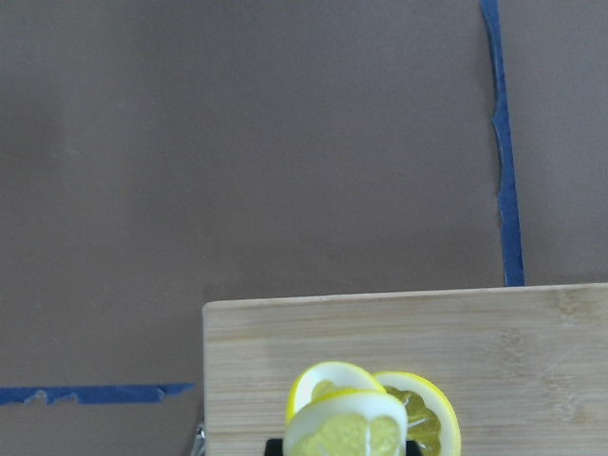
farther from viewpoint the point at <147, 120> vs the point at <493, 311>: the point at <147, 120>
the point at <97, 412> to the point at <543, 104> straight line: 30.6 cm
distance from camera to the point at <458, 275>: 23.9 cm
spatial distance the point at <458, 275> to the point at <147, 120>: 20.2 cm
